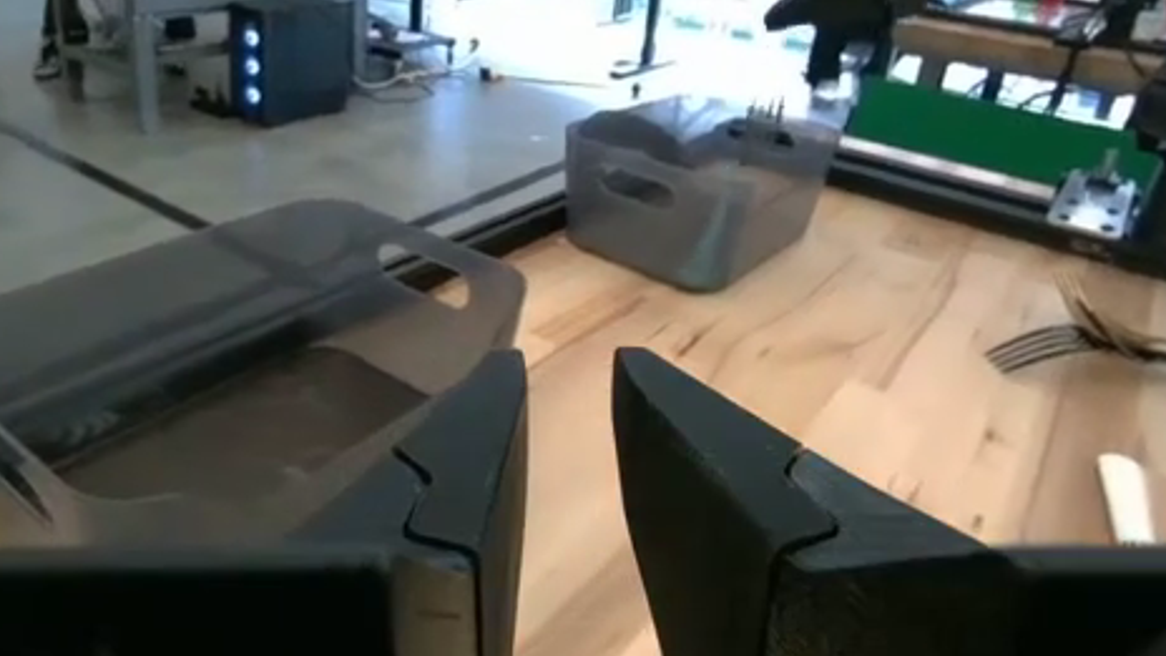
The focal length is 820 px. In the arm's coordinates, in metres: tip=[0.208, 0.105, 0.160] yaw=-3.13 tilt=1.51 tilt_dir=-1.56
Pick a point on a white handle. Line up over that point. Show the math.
White handle: pixel (1124, 483)
Going straight down, the gripper lands: below the image
Gap right in the image ~ 0.301 m
Gap up in the image ~ 0.210 m
Image right, in the arm's axes = (cos(yaw), sin(yaw)) = (cos(-3.13), sin(-3.13)) = (-1.000, -0.012)
Image up, in the arm's axes = (-sin(yaw), cos(yaw)) = (0.012, -1.000)
Move = gap right * image right + gap up * image up = 0.301 * (-1.000, -0.012) + 0.210 * (0.012, -1.000) = (-0.298, -0.214) m
Target = tip + move = (0.208, 0.105) + (-0.298, -0.214) = (-0.090, -0.109) m
Distance to move = sqrt((-0.298)**2 + (-0.214)**2) = 0.367 m
Lined up already (within 0.02 m)? 0.367 >= 0.02, so no
